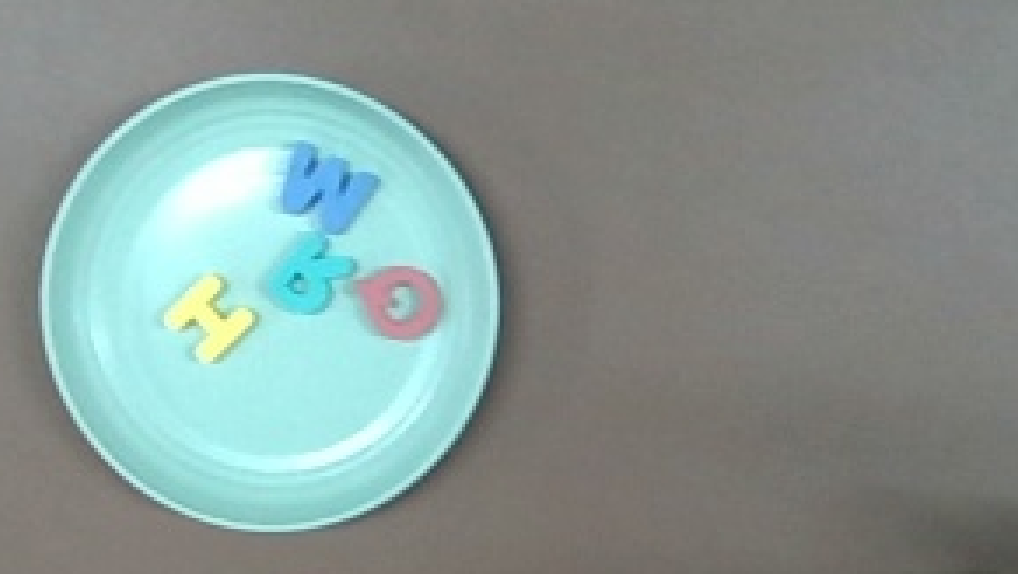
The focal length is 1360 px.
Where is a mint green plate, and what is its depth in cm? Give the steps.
Position in the image: (260, 435)
Opposite edges: (40, 304), (502, 304)
Span in the image = 502 - 40 = 462 px
True span ~ 20.2 cm
Depth = focal length * true span / span in the image = 1360 * 20.2 / 462 = 59.5 cm
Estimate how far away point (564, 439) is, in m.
0.620
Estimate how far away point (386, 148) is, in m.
0.592
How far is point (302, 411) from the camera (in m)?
0.618
